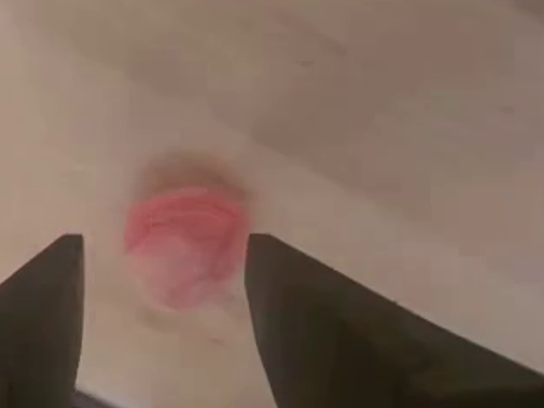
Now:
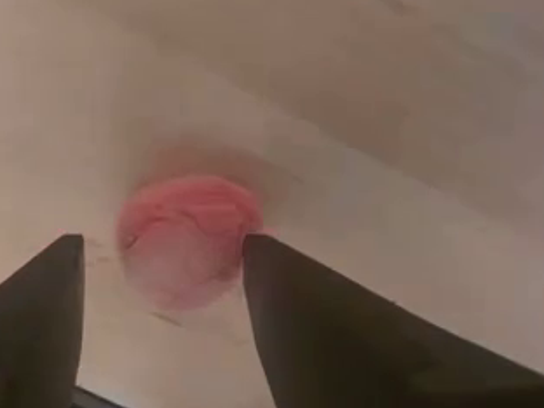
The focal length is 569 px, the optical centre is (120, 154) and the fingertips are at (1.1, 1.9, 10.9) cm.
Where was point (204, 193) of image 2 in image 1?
[195, 204]
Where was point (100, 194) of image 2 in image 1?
[98, 205]
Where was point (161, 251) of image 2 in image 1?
[152, 256]
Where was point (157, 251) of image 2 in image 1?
[149, 256]
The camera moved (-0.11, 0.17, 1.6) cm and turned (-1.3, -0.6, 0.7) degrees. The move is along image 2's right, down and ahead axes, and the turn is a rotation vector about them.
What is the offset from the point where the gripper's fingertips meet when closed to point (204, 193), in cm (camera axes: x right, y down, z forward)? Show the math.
In image 1: (195, 204)
Lens distortion: small
Without the rotation = (195, 204) rotated by (1.3, 0.6, -0.7) degrees = (201, 190)
Shift in x = 201 - 204 = -3 px, too small to triangulate
Estimated depth: about 11.8 cm
Right of the camera = (x - centre x) * depth / focal length = (204 - 120) * 11.8 / 569 = 1.7 cm
Down from the camera = (y - centre y) * depth / focal length = (193 - 154) * 11.8 / 569 = 0.8 cm
Offset = (right, down, depth) - fingertips = (1.7, 0.8, 11.8) - (1.1, 1.9, 10.9) = (0.6, -1.1, 0.9) cm
Would closing now pinch that exact spot? maybe
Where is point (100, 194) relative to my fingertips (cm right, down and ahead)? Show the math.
In image 1: (98, 205)
Lens distortion: small
Without the rotation = (98, 205) rotated by (1.3, 0.6, -0.7) degrees = (105, 192)
Shift in x = 105 - 100 = 5 px, too small to triangulate
Estimated depth: about 13.0 cm
Right of the camera = (x - centre x) * depth / focal length = (100 - 120) * 13.0 / 569 = -0.5 cm
Down from the camera = (y - centre y) * depth / focal length = (194 - 154) * 13.0 / 569 = 0.9 cm
Offset = (right, down, depth) - fingertips = (-0.5, 0.9, 13.0) - (1.1, 1.9, 10.9) = (-1.6, -1.0, 2.1) cm
Would closing now pinch that exact spot? no
